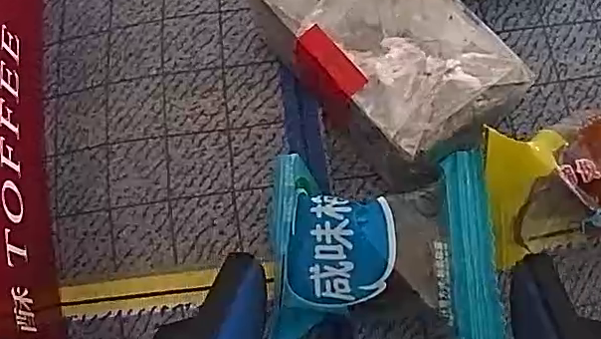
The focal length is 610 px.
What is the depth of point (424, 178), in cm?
12.8
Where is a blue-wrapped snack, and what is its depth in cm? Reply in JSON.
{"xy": [421, 246], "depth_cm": 12.1}
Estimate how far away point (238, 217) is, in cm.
14.1
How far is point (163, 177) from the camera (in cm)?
14.3
